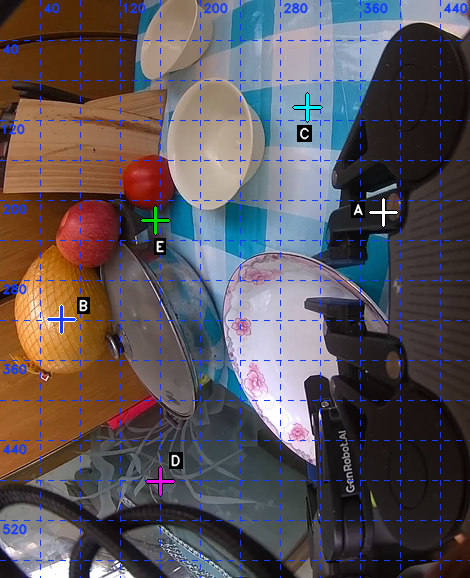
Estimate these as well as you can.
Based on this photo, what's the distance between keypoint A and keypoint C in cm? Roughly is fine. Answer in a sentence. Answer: I'd say 16 centimetres.
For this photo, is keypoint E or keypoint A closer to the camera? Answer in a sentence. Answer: Keypoint A sits closer.
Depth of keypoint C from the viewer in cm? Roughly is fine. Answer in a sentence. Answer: That's 17 centimetres.
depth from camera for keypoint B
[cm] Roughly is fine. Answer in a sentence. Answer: The camera is 25 centimetres from keypoint B.
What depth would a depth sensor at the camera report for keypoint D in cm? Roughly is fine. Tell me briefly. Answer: Maybe 54 centimetres.
